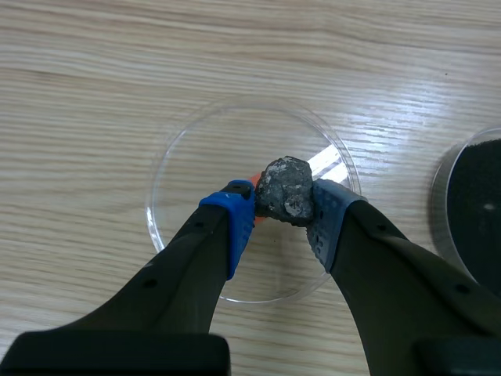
- How far is the mineral at column 286, row 190 from where the picture was taken?
- 13.4 centimeters, roughly.
- Can you estimate how wide the mineral at column 286, row 190 actually is?
- I'd say 2.5 centimeters.
- Can you estimate how far the black powder dish at column 473, row 212 is from the mineral at column 286, row 190?
- roughly 8.6 centimeters
